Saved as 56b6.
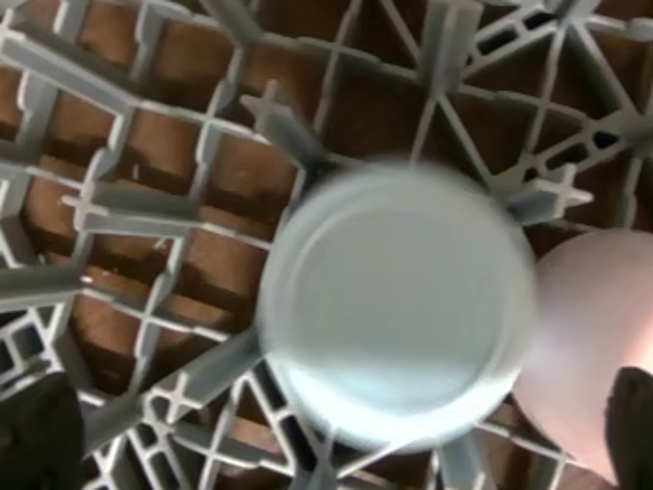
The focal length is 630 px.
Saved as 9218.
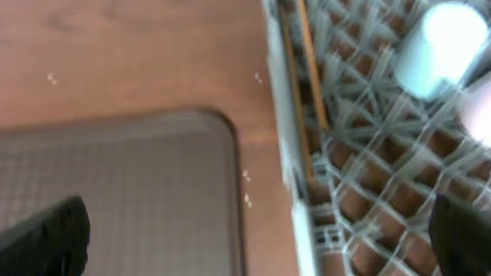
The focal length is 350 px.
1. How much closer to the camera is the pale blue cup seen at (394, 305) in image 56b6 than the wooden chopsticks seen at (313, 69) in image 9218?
29.2 cm
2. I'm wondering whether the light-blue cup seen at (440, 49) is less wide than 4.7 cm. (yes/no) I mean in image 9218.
no
